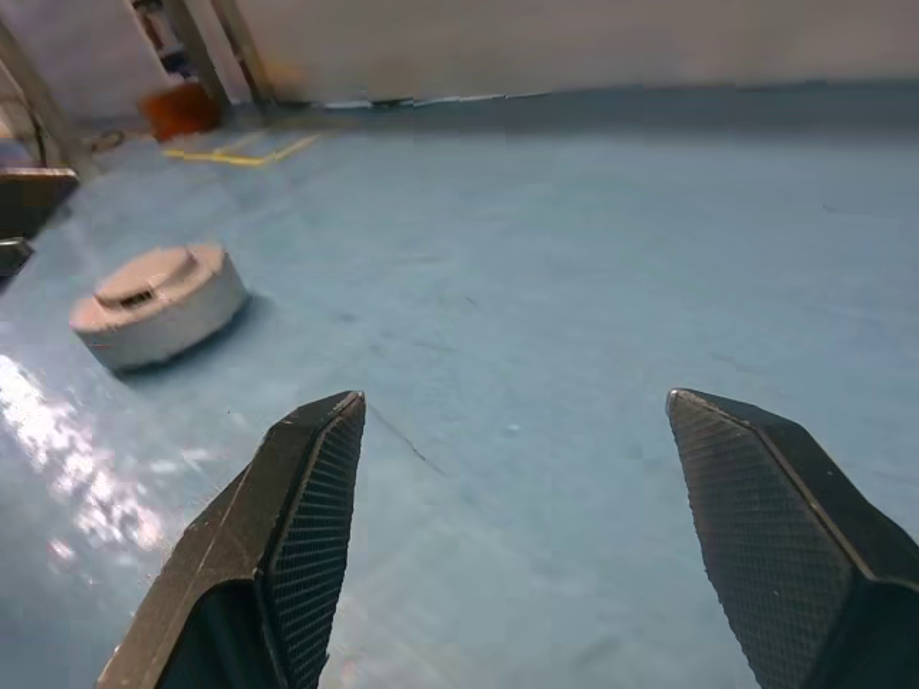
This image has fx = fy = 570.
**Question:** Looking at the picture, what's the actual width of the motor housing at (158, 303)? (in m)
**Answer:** 0.093 m

